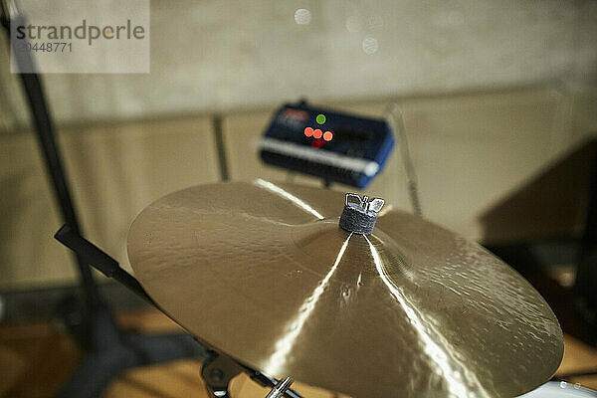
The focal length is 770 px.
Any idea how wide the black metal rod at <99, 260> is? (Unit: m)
0.020 metres

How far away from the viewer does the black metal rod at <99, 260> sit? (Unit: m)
0.844 metres

